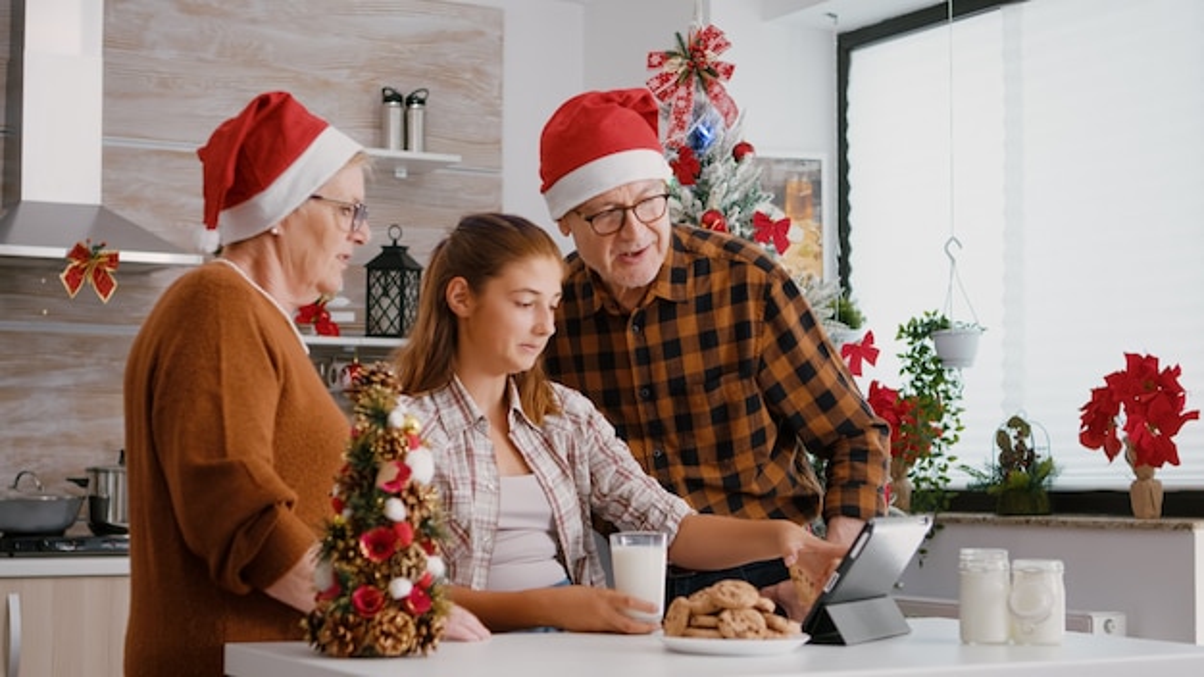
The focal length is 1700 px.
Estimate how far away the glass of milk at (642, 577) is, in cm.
207.8
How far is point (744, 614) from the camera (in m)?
1.897
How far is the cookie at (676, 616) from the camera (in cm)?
192.1
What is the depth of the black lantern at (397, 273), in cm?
531.2
